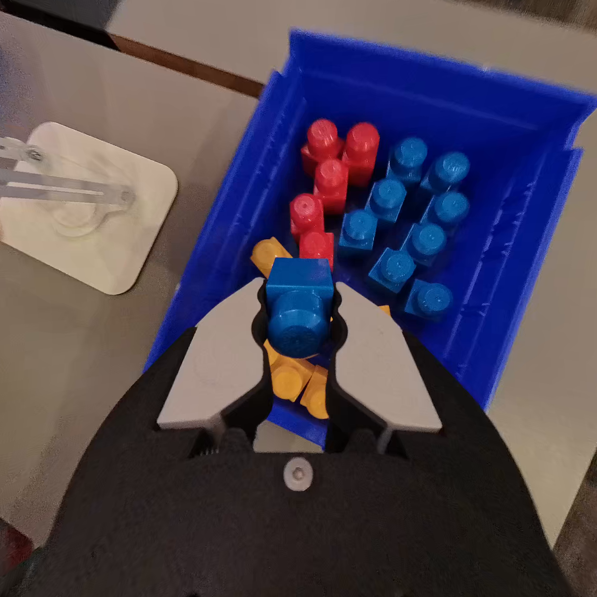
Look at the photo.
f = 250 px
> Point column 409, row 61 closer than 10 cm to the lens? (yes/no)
No.
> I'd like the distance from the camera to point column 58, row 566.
Judging by eye, point column 58, row 566 is 4.2 cm from the camera.
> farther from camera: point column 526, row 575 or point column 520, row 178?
Between point column 526, row 575 and point column 520, row 178, the greater distance from the camera belongs to point column 520, row 178.
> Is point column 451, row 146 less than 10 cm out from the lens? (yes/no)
No.
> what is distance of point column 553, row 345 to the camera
The photo places point column 553, row 345 at a depth of 23.7 cm.
